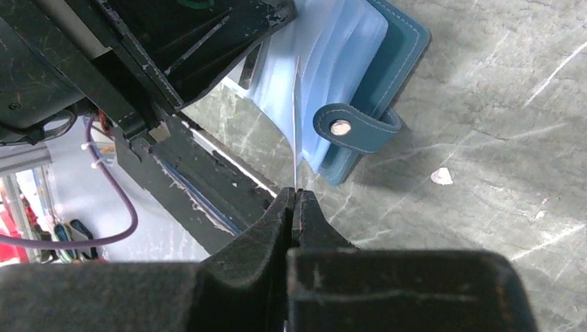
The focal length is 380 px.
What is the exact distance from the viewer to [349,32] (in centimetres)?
16.6

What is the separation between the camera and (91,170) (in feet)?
1.88

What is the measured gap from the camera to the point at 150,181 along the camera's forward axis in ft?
1.36

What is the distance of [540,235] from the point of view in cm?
15.3

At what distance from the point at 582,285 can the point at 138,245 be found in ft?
1.62

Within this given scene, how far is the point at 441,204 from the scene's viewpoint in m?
0.18

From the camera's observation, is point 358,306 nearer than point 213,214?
Yes

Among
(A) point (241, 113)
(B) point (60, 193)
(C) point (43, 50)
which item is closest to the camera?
(C) point (43, 50)

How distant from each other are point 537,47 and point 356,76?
2.84 inches

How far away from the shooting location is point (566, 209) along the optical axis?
0.470ft

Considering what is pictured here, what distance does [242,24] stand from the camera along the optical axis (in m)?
0.19

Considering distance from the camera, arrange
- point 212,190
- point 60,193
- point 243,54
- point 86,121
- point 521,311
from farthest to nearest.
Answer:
point 60,193 → point 86,121 → point 212,190 → point 243,54 → point 521,311

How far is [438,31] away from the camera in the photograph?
15.7 centimetres

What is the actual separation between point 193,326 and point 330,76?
6.26 inches

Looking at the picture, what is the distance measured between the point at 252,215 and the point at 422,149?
0.535 ft

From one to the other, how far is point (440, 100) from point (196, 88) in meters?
0.12

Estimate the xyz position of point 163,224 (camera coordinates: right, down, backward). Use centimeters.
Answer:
(-14.4, 6.5, -43.1)

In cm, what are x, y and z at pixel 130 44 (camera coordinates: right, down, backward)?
(-6.5, -4.8, -15.2)

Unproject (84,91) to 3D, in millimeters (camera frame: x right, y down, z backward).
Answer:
(-79, -28, -146)

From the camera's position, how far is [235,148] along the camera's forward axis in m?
0.29

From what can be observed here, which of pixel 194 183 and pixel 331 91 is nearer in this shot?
pixel 331 91

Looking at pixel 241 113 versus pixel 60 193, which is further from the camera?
pixel 60 193

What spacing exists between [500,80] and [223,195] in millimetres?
237
